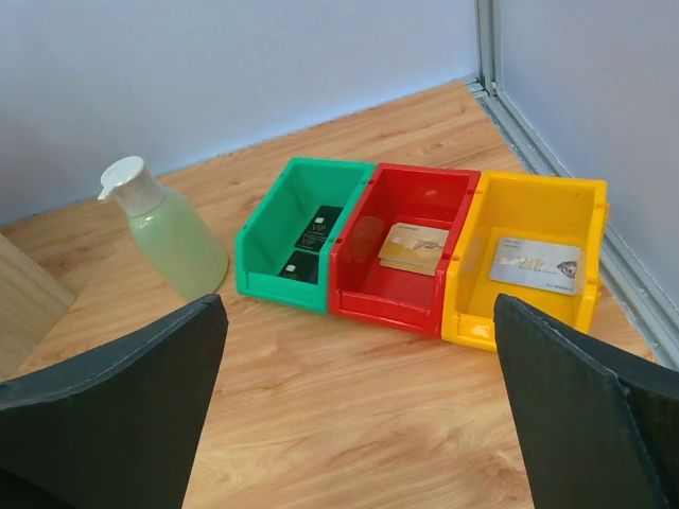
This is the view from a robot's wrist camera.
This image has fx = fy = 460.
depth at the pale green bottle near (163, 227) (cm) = 50
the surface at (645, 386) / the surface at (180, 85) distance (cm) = 77
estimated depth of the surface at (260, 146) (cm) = 78
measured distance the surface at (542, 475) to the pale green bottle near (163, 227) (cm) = 46
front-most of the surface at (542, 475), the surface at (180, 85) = surface at (542, 475)
